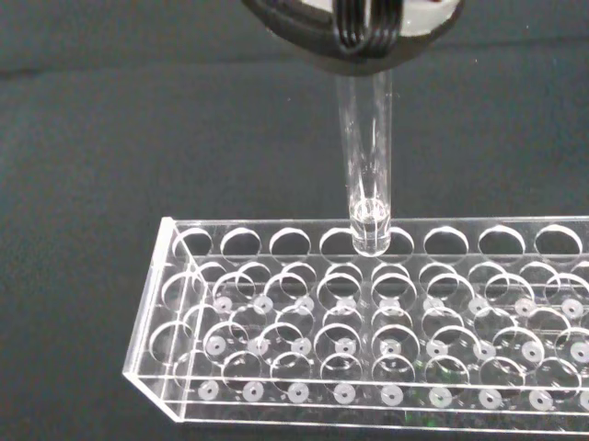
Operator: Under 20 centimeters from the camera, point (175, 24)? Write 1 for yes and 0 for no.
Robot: 0
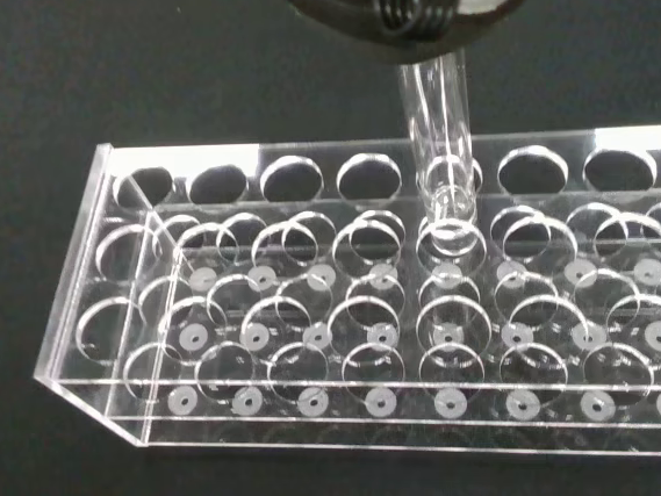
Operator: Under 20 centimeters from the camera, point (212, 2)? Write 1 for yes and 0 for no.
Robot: 0
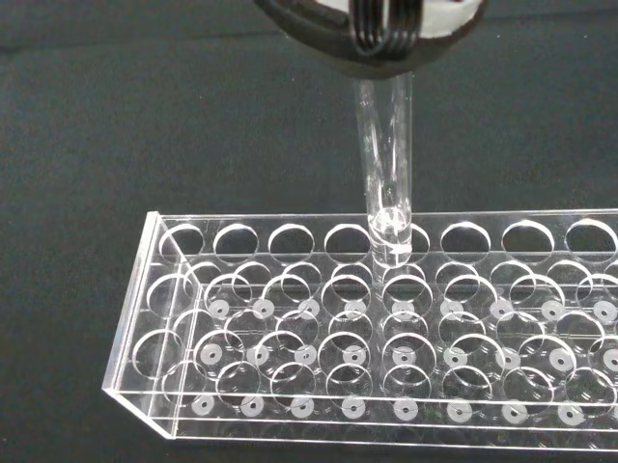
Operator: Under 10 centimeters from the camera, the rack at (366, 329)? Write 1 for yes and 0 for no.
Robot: 0
